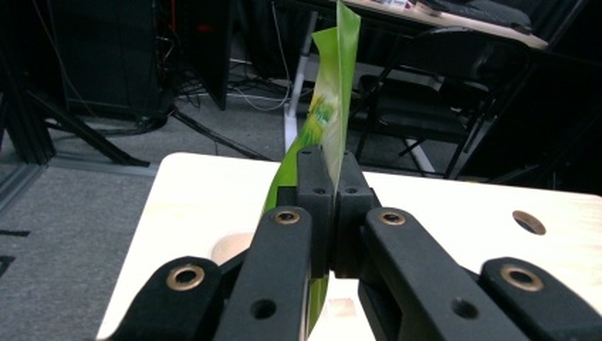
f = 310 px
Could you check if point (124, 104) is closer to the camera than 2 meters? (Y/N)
Y.
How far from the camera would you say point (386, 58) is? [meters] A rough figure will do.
1.52 meters.
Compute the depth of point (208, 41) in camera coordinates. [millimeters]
1552 millimeters.
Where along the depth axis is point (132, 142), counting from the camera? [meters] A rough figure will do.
1.35 meters.
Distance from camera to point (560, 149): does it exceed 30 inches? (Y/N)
Y.
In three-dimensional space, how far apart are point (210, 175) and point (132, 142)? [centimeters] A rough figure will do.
114 centimeters.
